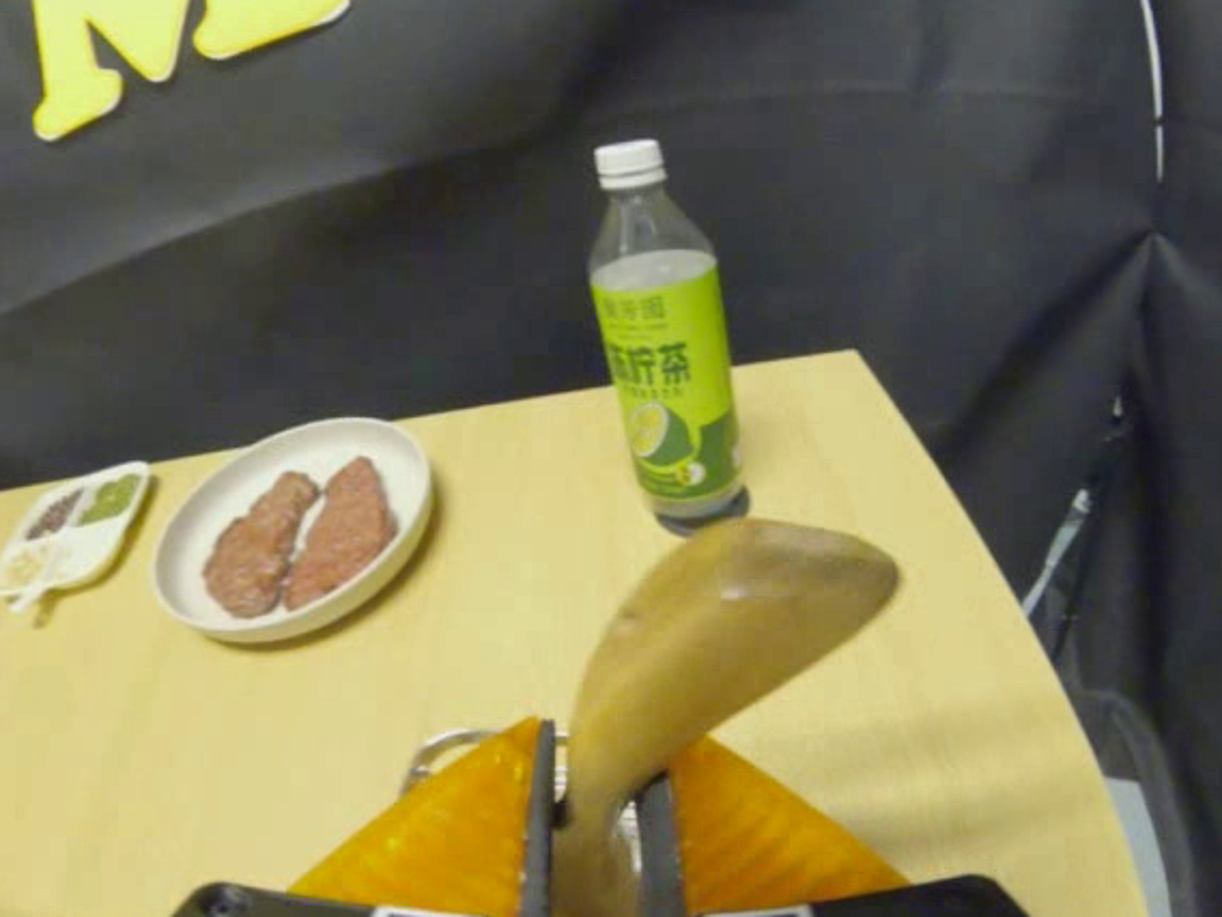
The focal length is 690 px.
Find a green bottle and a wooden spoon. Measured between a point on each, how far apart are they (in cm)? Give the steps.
Green bottle: pixel (655, 261), depth ≈ 30.0 cm
Wooden spoon: pixel (799, 605), depth ≈ 8.2 cm
Offset in the image plane ≈ 12.0 cm
Depth offset = 30.0 - 8.2 = 21.8 cm
Distance = √(offset in the image plane² + depth offset²) = √(12.0² + 21.8²) = 24.9 cm
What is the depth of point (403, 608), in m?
0.362
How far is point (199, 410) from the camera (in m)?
0.651
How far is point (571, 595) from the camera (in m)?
0.349
